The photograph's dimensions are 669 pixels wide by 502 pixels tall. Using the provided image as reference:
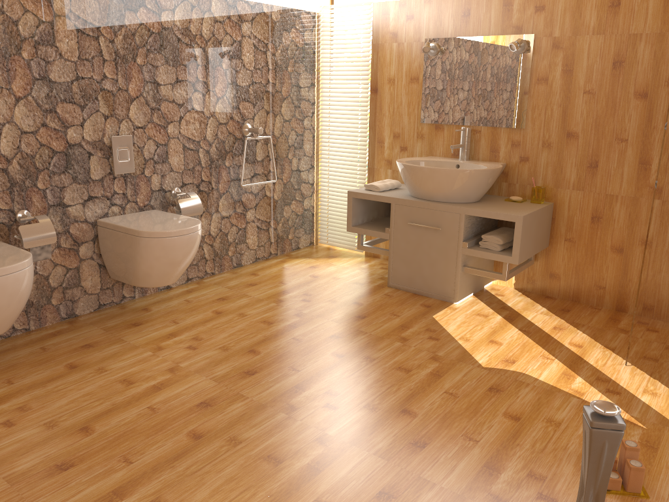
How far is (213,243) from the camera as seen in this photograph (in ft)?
12.2

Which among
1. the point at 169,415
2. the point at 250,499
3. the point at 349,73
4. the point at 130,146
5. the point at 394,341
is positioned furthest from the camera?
the point at 349,73

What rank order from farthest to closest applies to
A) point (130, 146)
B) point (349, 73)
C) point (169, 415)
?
point (349, 73) > point (130, 146) > point (169, 415)

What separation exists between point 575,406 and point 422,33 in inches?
97.3

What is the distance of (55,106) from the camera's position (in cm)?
277

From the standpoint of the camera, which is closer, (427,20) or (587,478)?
(587,478)

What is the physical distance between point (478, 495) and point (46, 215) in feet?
7.36

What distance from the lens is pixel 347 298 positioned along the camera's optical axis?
135 inches

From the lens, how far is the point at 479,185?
3.27 metres

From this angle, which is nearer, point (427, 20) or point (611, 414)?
point (611, 414)

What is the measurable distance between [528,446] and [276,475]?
879 mm

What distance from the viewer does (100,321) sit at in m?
3.03

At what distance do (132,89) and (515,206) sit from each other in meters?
2.18

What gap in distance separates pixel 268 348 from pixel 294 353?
13 centimetres

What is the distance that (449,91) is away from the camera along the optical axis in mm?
3649

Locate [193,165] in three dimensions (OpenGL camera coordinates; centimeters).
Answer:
(-85, 52, -347)

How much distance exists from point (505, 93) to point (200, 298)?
7.10 ft

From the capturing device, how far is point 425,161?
364cm

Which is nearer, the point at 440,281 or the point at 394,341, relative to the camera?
the point at 394,341

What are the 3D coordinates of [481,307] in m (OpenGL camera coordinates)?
(0.84, -0.32, -3.32)

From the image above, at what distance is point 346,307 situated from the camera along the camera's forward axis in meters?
3.28

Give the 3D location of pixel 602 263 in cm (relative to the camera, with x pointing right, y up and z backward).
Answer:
(153, -7, -330)

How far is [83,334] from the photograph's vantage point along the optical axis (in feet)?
9.38
